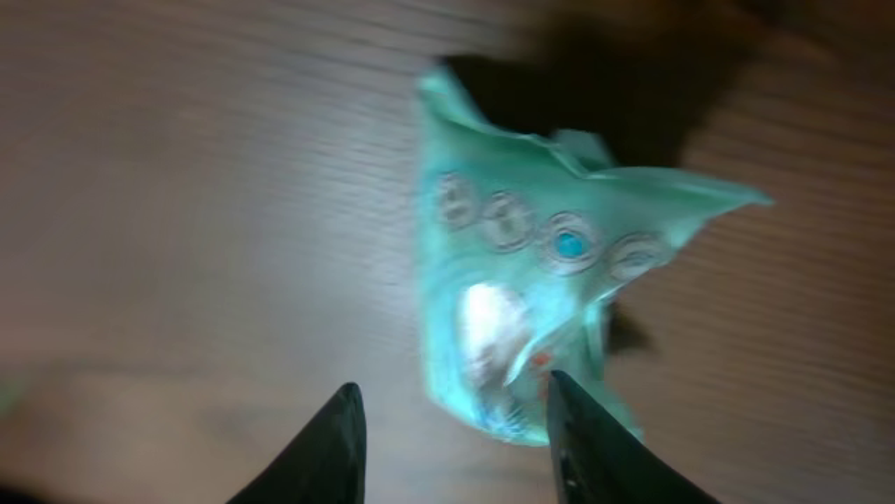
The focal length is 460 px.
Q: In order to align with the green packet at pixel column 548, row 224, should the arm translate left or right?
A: Right
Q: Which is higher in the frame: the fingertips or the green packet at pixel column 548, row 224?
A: The green packet at pixel column 548, row 224
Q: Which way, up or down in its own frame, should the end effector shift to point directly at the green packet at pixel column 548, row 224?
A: Up
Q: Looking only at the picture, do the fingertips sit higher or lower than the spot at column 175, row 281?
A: Lower
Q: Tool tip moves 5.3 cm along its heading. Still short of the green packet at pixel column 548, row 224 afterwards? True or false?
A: False
